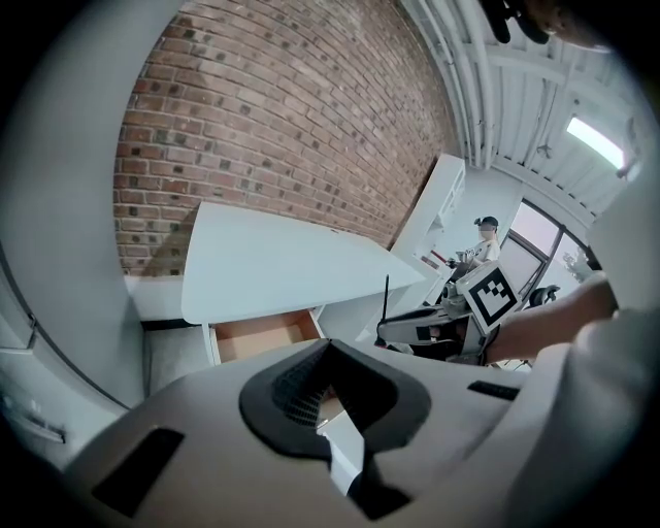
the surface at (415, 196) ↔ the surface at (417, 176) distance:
23.2 cm
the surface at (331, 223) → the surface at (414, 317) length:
93.8 cm
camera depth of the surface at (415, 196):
151.4 cm
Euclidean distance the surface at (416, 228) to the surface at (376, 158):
90.7 cm
